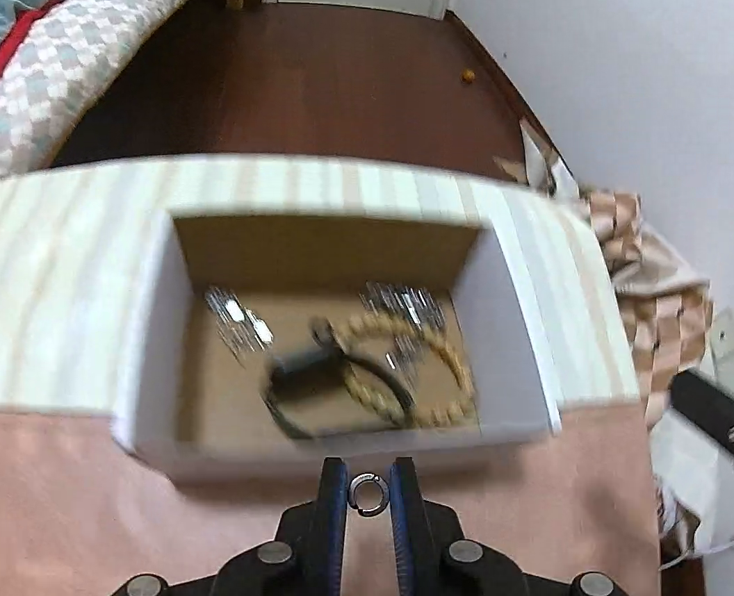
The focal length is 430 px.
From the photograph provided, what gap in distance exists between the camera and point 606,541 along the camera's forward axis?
0.671 ft

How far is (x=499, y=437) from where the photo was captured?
0.163m

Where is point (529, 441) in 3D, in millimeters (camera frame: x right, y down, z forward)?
(74, 63, 174)

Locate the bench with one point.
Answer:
[15,547]

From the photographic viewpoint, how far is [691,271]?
620mm

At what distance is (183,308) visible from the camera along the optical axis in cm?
22.6

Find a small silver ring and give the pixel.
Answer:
[368,493]

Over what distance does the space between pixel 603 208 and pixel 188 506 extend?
2.406 ft

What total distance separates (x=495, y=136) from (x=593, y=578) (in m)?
1.418

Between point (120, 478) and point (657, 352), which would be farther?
point (657, 352)

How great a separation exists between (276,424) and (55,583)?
16.0 cm

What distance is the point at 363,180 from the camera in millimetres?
337

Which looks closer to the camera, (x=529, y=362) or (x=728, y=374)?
(x=529, y=362)

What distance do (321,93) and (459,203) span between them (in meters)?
1.099

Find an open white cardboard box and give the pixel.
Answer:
[154,332]

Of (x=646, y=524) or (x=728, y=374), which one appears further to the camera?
(x=728, y=374)

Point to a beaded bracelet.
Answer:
[453, 367]

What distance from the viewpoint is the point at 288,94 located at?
1220mm

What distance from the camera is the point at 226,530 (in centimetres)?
18.0

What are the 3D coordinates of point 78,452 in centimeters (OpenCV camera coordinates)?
(-16.1, 8.0, 18.5)

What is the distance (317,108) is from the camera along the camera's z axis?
3.904ft
